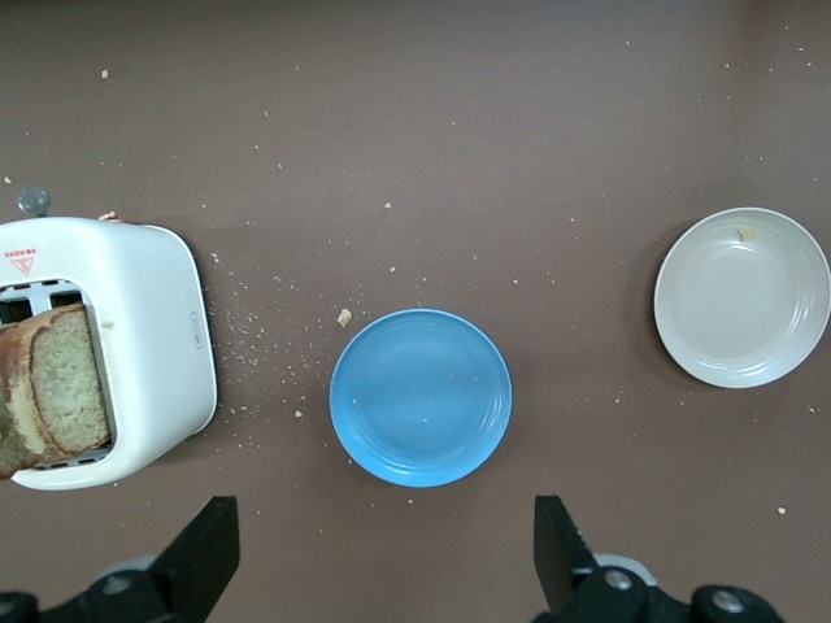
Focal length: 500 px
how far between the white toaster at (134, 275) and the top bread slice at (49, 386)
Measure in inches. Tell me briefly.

Roughly 4.3 in.

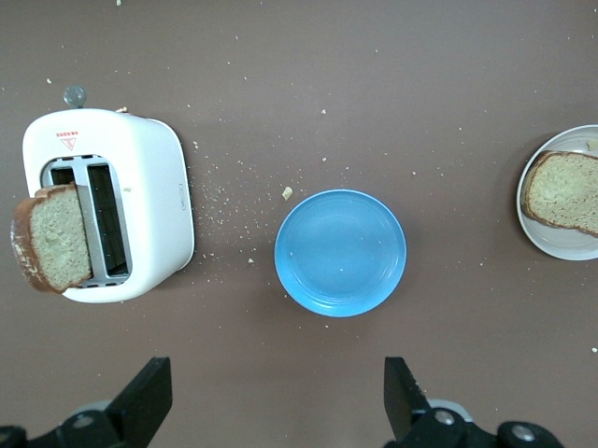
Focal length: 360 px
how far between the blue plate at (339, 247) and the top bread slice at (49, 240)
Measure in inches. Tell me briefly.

Roughly 14.6 in.

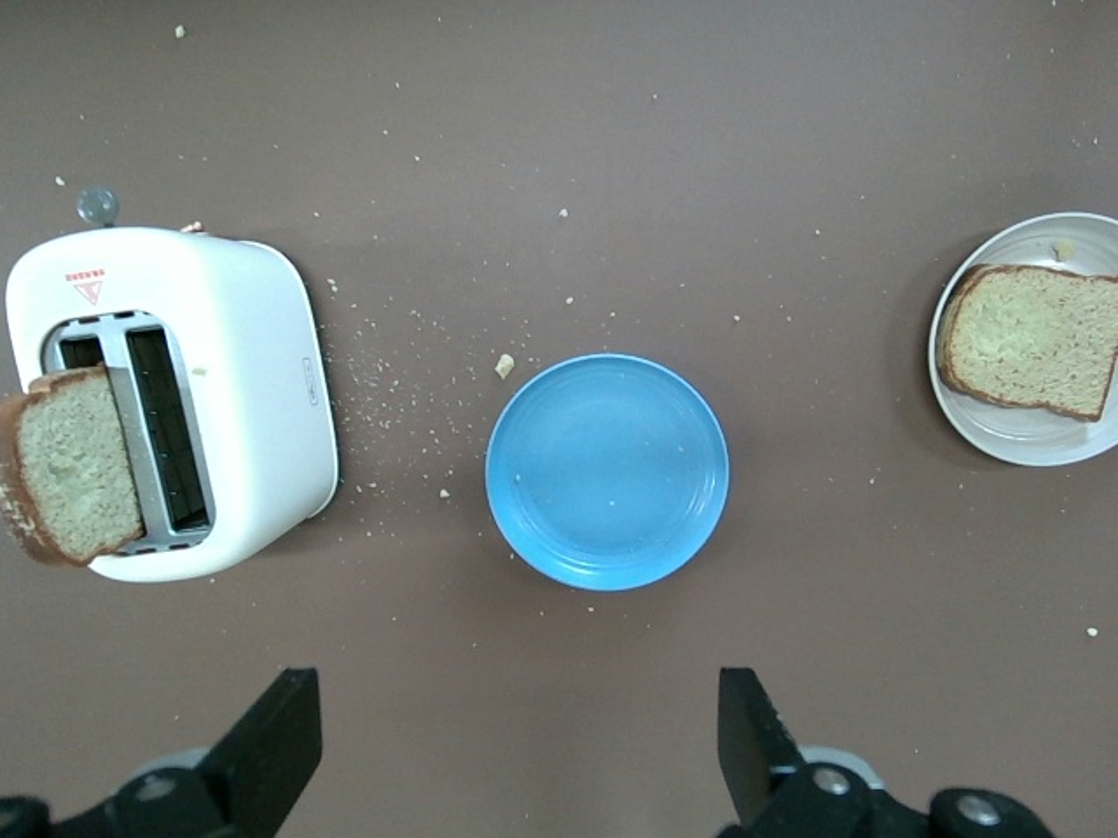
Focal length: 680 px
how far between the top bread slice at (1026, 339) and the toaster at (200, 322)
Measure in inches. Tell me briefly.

Roughly 23.4 in.

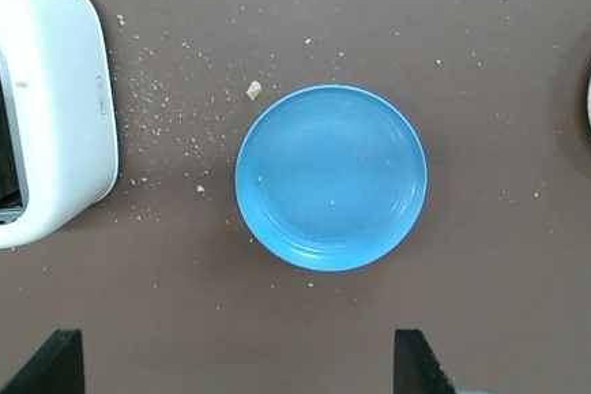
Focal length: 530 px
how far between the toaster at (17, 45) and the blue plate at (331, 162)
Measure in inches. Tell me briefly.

Roughly 12.5 in.

